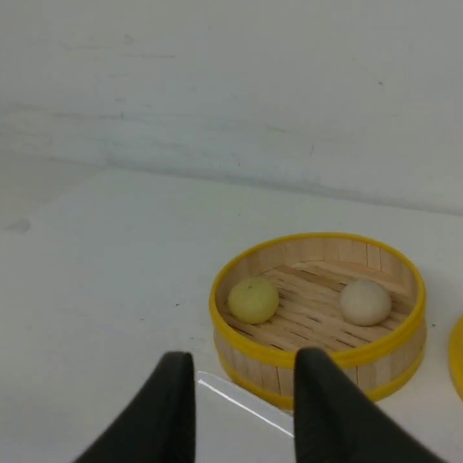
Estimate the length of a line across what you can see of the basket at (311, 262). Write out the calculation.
Actual span ≈ 20.3 cm
Opposite edges: (214, 330), (424, 308)
Apparent span = √((424 − 214)² + (330 − 308)²) = 211 px
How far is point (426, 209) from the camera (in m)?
0.835
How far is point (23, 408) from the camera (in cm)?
61.6
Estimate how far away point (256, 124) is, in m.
0.930
